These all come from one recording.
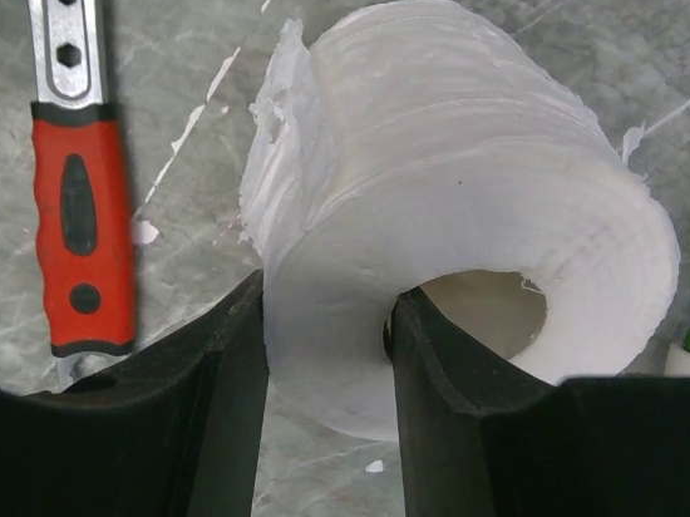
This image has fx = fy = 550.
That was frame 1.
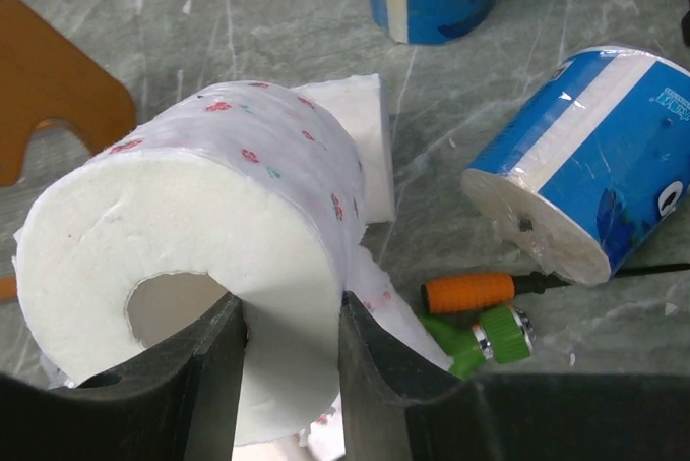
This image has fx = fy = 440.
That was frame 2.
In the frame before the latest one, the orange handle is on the left.
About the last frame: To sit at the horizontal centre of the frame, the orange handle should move left.
